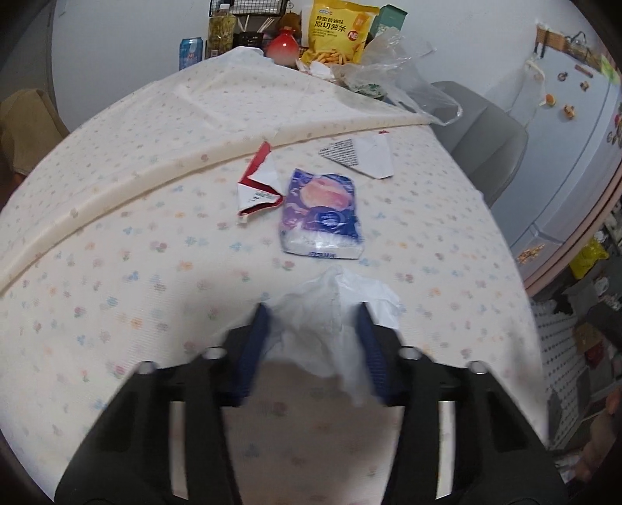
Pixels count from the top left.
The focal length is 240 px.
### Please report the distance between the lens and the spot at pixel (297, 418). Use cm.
9.7 cm

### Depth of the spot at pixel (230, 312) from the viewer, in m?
0.125 m

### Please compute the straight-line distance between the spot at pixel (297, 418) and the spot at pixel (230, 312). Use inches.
2.7 in

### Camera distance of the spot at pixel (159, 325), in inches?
4.3 in

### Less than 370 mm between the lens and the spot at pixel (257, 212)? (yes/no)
Yes

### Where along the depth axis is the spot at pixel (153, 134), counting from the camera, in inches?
8.7 in

